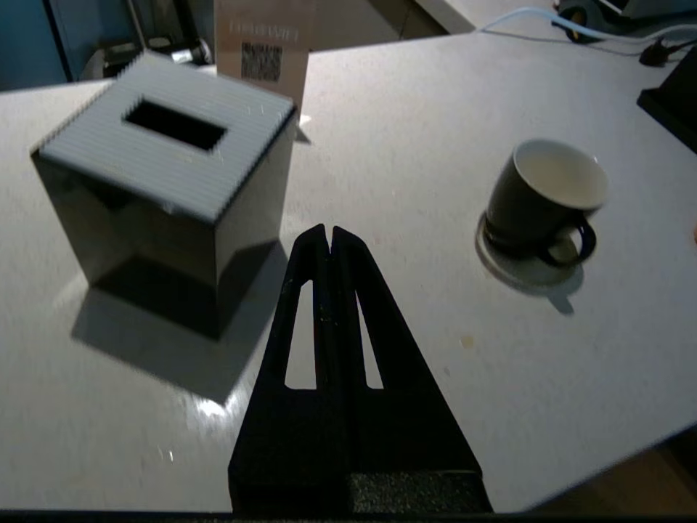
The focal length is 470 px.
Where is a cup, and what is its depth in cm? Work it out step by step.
Position in the image: (550, 189)
Edges: (534, 256), (561, 142)
Span in pixels = sqrt((561 - 534)^2 + (256 - 142)^2) = 117 px
True span ≈ 11.2 cm
Distance = focal length * true span / span in pixels = 470 * 11.2 / 117 = 45.0 cm
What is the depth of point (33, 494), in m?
0.317
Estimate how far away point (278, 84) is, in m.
0.539
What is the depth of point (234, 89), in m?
0.354
